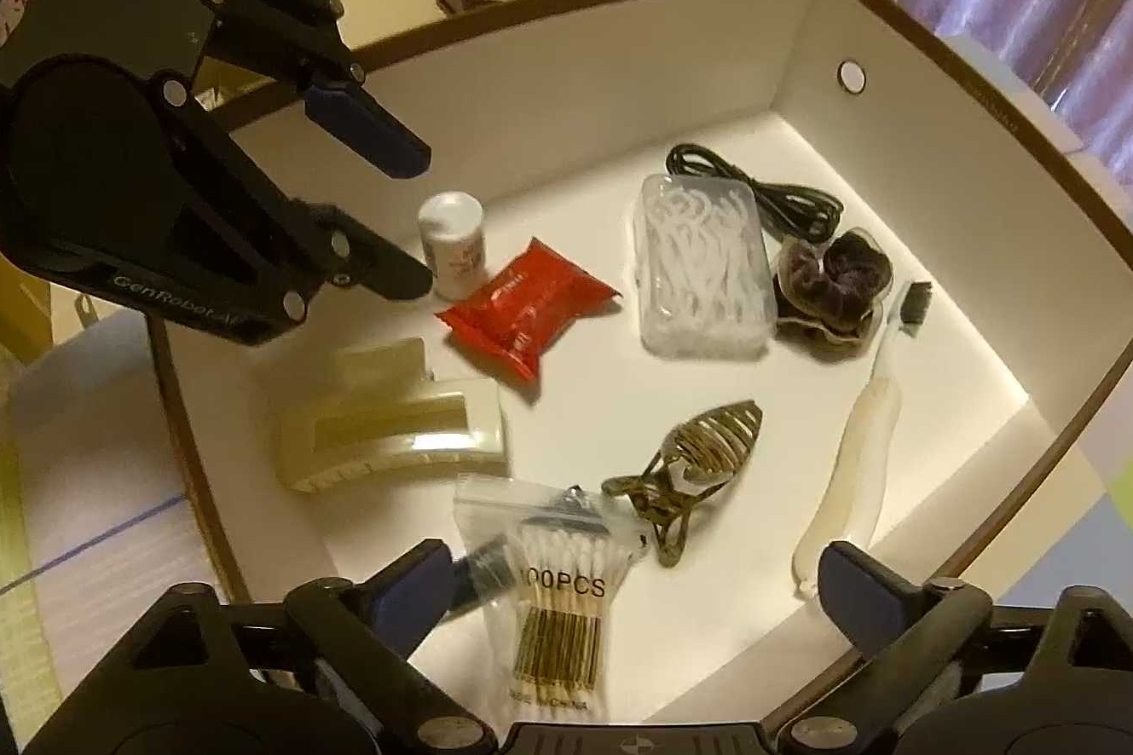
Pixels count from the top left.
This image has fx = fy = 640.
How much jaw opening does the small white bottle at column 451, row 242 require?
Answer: 0.025 m
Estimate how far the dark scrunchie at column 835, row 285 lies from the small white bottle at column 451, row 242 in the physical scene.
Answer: 0.164 m
